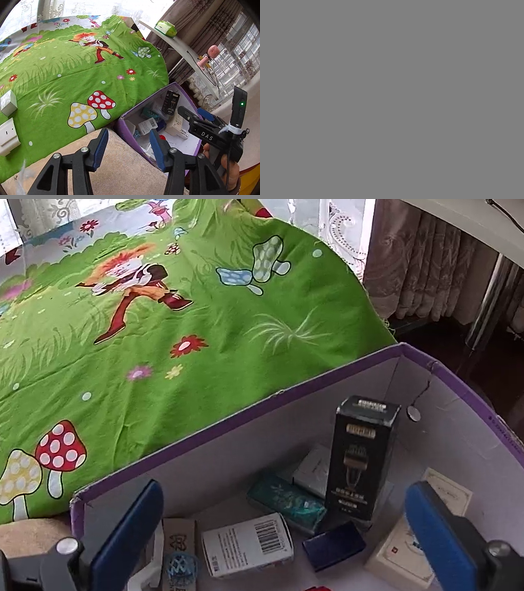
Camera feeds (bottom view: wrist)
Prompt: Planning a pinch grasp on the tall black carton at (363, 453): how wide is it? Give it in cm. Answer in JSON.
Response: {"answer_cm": 4.2}

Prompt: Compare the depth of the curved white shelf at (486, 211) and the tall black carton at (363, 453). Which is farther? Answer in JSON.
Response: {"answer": "curved white shelf"}

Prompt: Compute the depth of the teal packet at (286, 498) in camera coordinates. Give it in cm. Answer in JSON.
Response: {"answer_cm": 26.4}

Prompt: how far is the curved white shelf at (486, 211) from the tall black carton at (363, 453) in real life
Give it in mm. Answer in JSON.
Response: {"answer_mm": 362}

